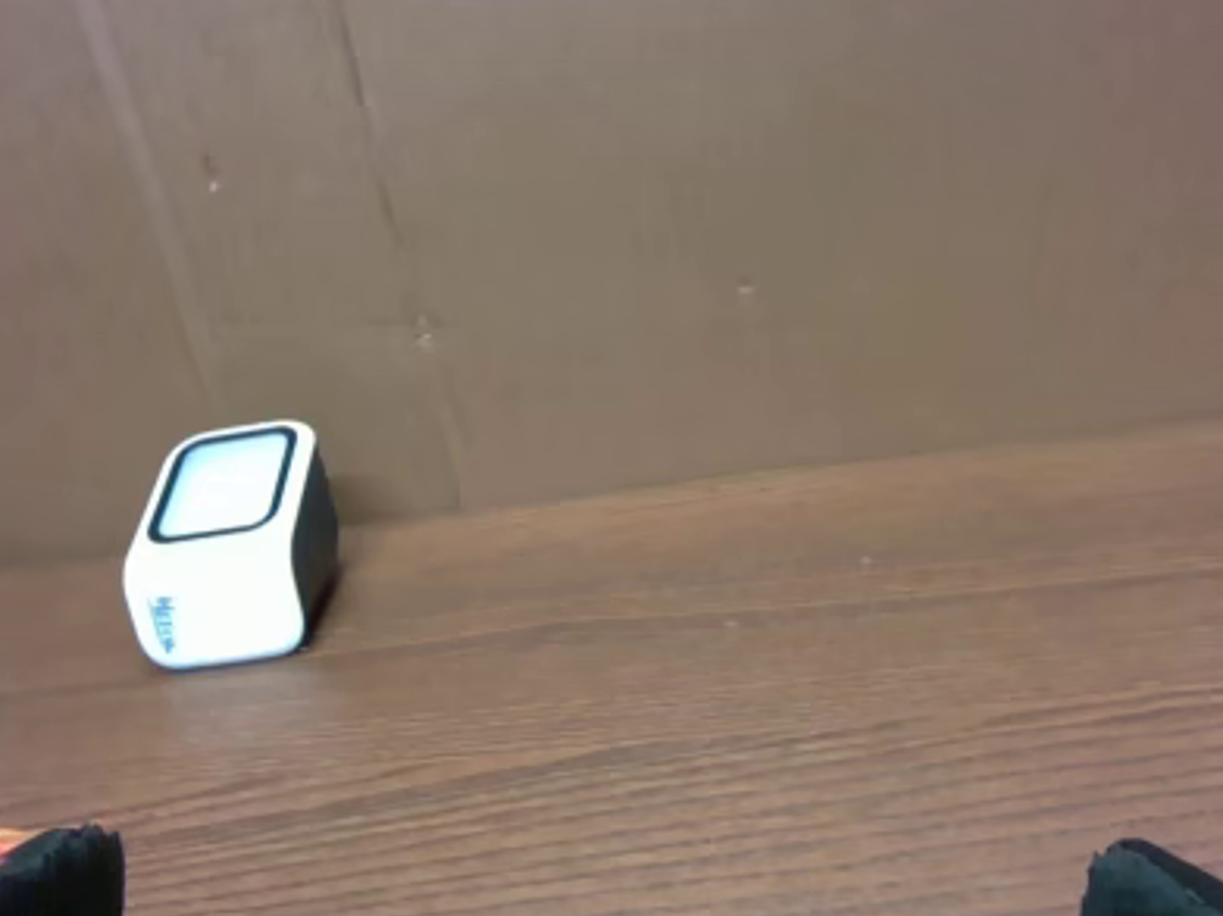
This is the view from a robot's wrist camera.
grip width for the white barcode scanner: 11 cm
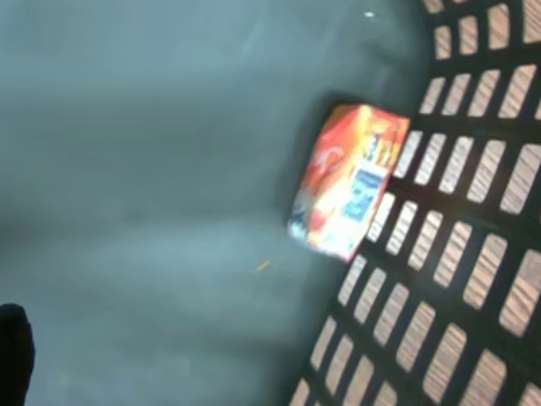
grip width for the red packet: 4 cm
